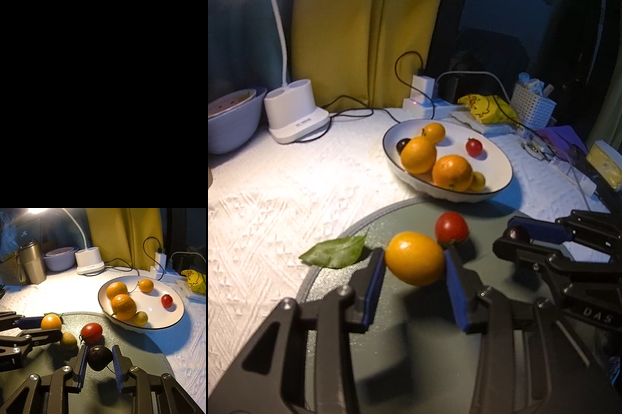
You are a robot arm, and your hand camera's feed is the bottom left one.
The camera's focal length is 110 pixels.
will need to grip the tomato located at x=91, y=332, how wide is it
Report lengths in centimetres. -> Roughly 3.2 cm.
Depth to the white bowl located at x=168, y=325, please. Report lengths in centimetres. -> Roughly 13.7 cm.
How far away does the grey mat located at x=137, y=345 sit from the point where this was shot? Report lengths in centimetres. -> Roughly 15.6 cm.
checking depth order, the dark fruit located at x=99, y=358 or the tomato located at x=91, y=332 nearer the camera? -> The dark fruit.
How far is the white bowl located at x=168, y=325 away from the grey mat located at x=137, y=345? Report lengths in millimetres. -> Roughly 57 mm.
